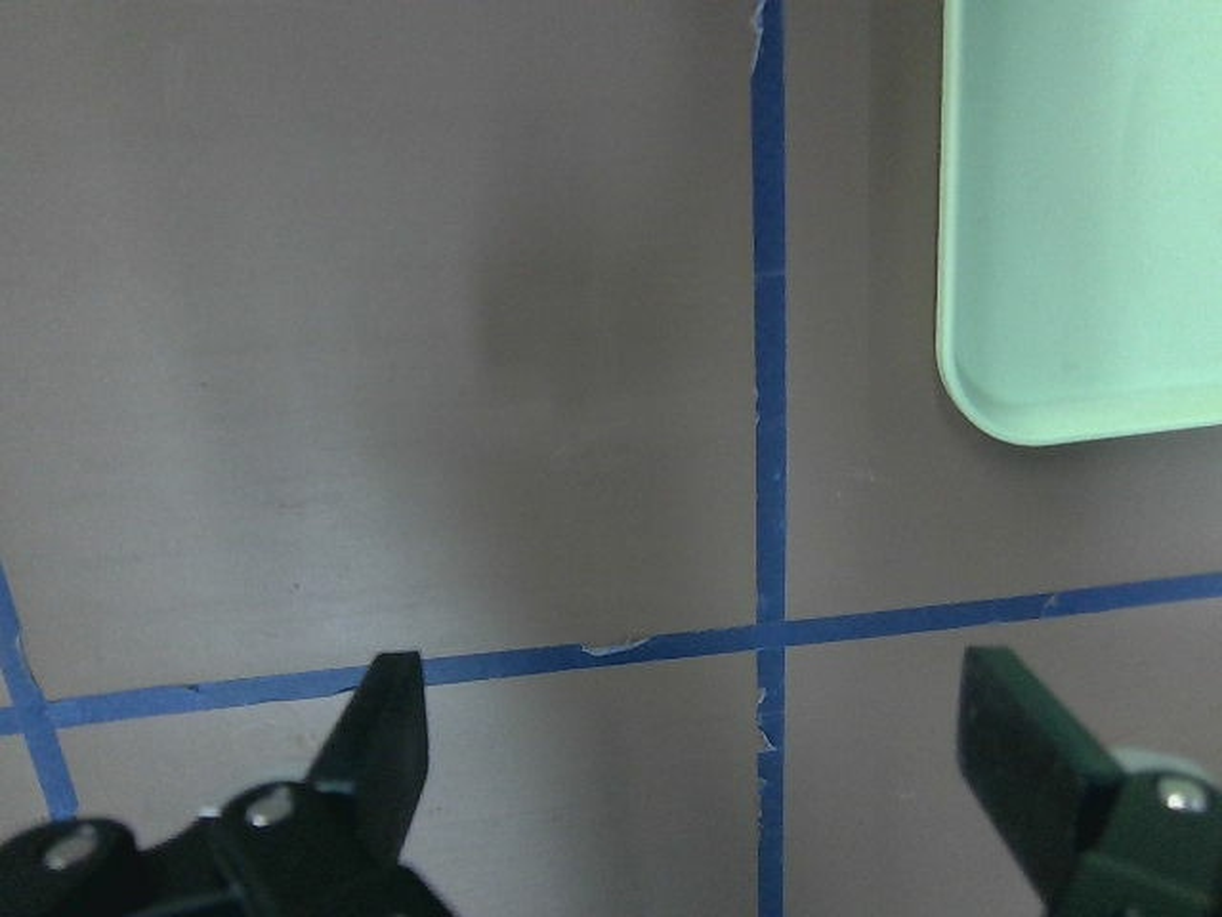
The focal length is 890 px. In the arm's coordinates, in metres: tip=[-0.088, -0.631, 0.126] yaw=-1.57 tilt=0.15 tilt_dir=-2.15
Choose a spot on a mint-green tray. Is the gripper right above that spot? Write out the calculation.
Mint-green tray: pixel (1079, 247)
Going straight down, the gripper lands at: (621, 467)
Error right in the picture: about 0.142 m
Error up in the picture: about 0.064 m
Picture right, in the arm's axes = (cos(yaw), sin(yaw)) = (cos(-1.57), sin(-1.57)) = (0.001, -1.000)
Picture up, in the arm's axes = (-sin(yaw), cos(yaw)) = (1.000, 0.001)
Move = error right * picture right + error up * picture up = 0.142 * (0.001, -1.000) + 0.064 * (1.000, 0.001) = (0.064, -0.142) m
Goal = tip + move = (-0.088, -0.631) + (0.064, -0.142) = (-0.024, -0.773) m
Length of the move = sqrt(0.064^2 + (-0.142)^2) = 0.156 m
Lined up (within 0.02 m)? 0.156 >= 0.02, so no
